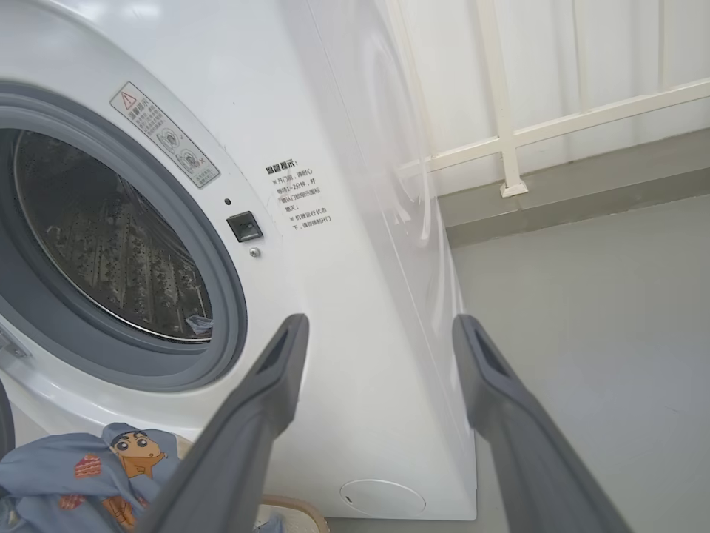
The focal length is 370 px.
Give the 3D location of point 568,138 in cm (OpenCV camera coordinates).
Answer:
(55.9, -33.5, 92.4)

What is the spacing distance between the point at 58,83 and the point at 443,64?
0.791m

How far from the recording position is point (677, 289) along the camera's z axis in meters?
0.601

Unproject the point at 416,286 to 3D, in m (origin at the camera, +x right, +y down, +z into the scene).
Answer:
(0.057, 0.018, 0.337)

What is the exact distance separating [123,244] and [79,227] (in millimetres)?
75

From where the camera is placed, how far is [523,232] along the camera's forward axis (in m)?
0.916

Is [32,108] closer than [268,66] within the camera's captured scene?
No

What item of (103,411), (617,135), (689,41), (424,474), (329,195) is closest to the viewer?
(329,195)

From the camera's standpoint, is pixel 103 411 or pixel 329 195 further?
pixel 103 411

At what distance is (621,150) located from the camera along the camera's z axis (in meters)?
0.929

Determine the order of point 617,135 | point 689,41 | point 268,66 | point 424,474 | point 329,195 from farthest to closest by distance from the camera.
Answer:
point 617,135 → point 689,41 → point 424,474 → point 329,195 → point 268,66

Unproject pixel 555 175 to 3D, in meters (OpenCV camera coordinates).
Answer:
(0.545, -0.248, 0.964)

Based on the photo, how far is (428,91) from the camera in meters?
0.867

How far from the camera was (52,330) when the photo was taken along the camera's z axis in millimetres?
432

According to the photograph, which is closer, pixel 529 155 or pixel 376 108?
pixel 376 108

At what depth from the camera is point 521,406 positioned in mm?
71

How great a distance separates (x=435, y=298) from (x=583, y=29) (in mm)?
753

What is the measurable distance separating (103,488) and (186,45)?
32.0cm

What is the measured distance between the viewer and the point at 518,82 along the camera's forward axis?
2.726ft

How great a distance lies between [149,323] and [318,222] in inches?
15.65

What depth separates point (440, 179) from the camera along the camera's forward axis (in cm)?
101.3

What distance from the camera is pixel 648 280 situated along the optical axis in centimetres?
64.1

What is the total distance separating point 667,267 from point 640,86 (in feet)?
1.458
